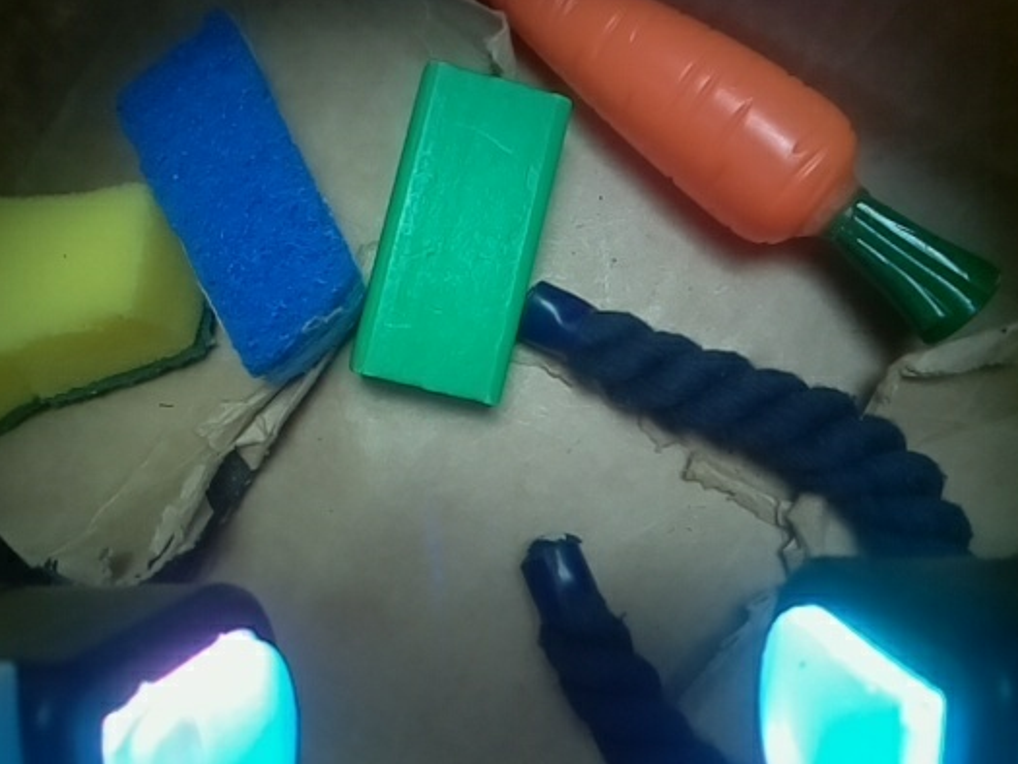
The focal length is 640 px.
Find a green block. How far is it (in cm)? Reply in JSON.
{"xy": [462, 229], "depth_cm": 12.1}
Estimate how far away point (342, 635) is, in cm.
13.6
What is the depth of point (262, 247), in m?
0.112
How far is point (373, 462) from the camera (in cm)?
13.8
